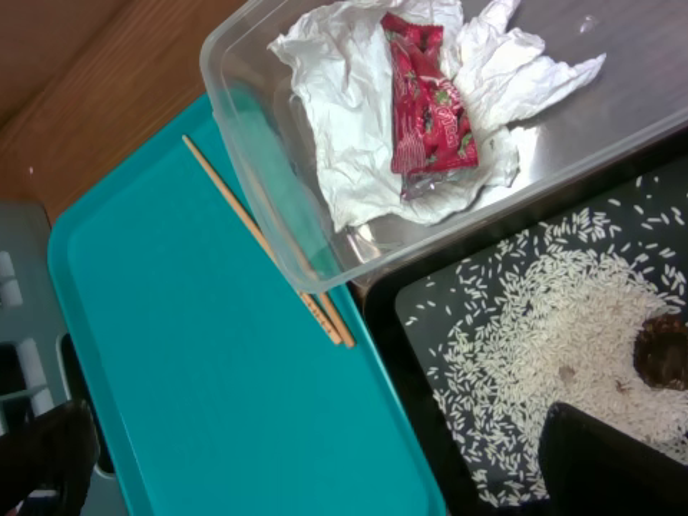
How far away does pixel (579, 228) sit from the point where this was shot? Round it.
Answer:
Roughly 31 cm
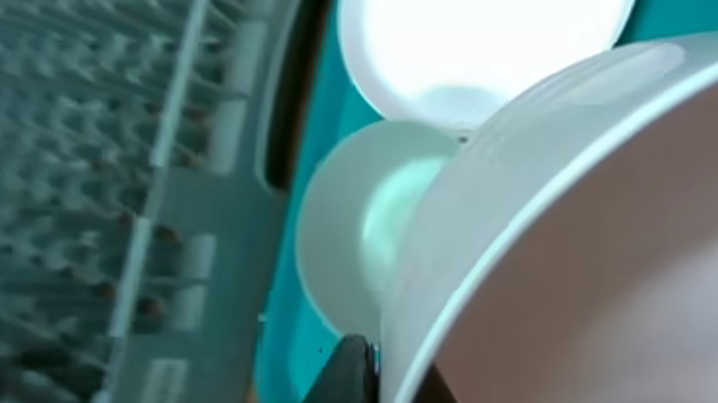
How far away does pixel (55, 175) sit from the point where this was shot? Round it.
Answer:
Roughly 55 cm
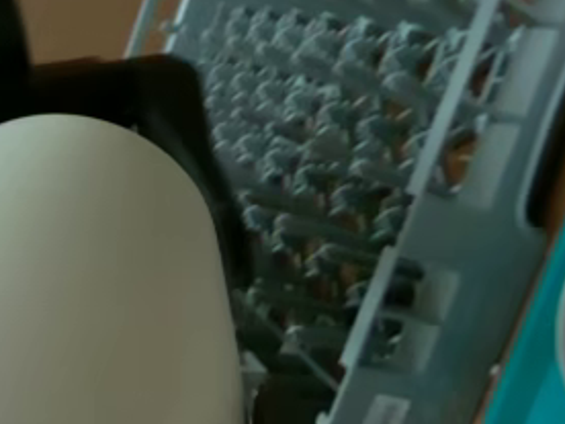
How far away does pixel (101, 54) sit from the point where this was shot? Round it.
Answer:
Roughly 84 cm
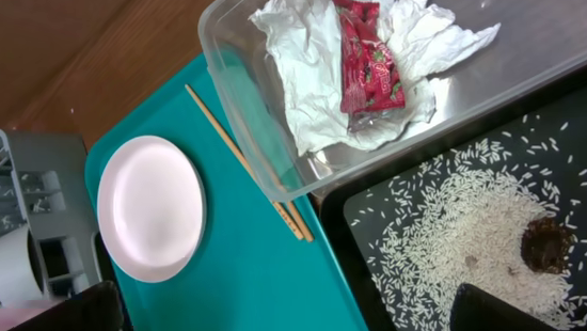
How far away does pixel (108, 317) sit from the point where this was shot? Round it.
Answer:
Roughly 9 cm
